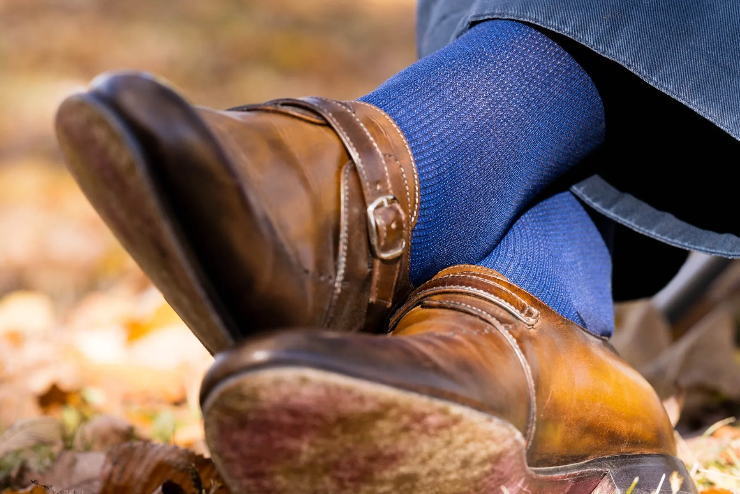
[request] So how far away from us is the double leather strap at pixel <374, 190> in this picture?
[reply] 54.9 centimeters
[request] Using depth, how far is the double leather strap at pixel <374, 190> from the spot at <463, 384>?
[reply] 11.4 centimeters
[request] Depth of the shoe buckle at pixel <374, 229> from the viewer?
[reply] 54.3 centimeters
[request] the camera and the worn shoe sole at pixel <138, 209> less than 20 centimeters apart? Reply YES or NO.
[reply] NO
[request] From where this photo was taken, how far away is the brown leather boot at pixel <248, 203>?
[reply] 49.3 centimeters
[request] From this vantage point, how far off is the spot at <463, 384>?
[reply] 49.9 centimeters
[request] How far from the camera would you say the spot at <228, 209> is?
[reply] 48.7 centimeters
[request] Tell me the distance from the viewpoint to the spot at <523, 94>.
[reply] 66.0 centimeters
